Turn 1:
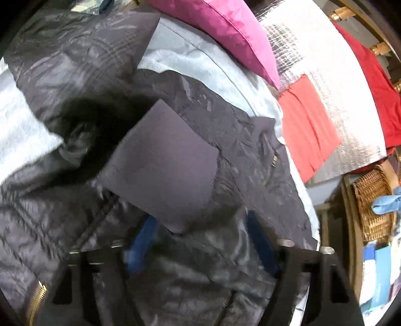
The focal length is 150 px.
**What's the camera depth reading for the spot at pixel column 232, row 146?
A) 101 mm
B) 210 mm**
B

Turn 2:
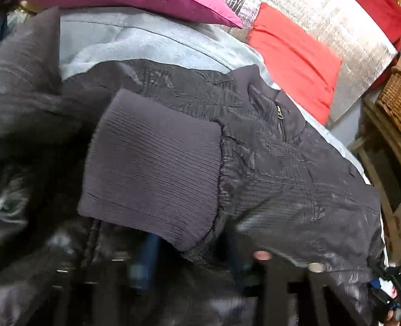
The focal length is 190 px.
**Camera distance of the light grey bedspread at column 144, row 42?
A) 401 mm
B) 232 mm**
B

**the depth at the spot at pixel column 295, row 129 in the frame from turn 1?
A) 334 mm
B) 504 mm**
B

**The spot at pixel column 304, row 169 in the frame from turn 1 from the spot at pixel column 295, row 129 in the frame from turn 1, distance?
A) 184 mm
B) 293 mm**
A

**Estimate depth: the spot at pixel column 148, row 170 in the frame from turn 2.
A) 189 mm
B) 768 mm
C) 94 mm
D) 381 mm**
C

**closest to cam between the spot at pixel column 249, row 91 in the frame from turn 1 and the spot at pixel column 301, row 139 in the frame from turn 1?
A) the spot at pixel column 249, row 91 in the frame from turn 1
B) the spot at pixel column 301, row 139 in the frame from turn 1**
A

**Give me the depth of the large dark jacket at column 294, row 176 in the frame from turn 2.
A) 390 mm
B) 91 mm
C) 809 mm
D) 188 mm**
D

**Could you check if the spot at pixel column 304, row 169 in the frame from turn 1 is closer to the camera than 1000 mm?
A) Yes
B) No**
A

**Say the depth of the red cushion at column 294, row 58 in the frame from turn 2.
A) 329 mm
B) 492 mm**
B

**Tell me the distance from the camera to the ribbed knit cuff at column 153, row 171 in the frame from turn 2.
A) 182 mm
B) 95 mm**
B

